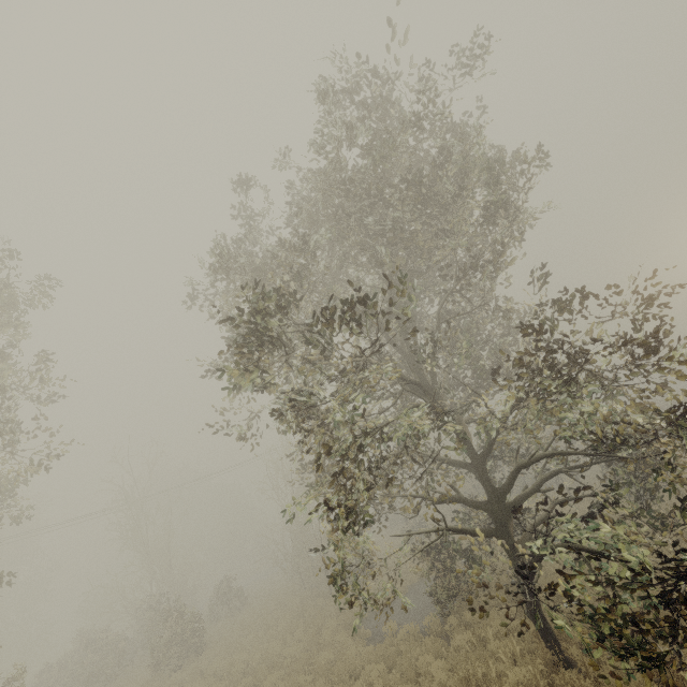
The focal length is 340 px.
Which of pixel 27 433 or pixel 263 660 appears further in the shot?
pixel 263 660

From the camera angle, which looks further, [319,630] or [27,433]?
[319,630]

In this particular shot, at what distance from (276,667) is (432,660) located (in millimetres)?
7113

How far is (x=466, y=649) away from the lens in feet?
32.7

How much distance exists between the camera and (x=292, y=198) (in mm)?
11242

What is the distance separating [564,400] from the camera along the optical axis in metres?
6.39

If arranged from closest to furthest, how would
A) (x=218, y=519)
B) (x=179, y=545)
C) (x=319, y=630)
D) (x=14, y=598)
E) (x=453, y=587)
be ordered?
1. (x=453, y=587)
2. (x=319, y=630)
3. (x=14, y=598)
4. (x=179, y=545)
5. (x=218, y=519)

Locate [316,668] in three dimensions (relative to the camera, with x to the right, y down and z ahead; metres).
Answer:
(-0.93, 11.03, 11.66)

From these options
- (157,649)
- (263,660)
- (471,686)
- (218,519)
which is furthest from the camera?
(218,519)

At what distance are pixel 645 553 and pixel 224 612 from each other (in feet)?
109

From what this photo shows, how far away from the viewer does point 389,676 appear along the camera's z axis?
9.89 metres

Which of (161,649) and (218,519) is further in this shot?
(218,519)

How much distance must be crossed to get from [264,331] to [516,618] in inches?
492

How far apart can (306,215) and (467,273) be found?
16.2 ft

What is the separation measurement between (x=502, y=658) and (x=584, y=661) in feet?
7.12

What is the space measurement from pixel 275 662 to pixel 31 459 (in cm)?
1152

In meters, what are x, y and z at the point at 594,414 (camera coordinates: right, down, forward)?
(4.29, 1.22, 5.88)

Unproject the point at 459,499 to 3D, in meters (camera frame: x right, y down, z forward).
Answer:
(3.03, 4.06, 8.92)
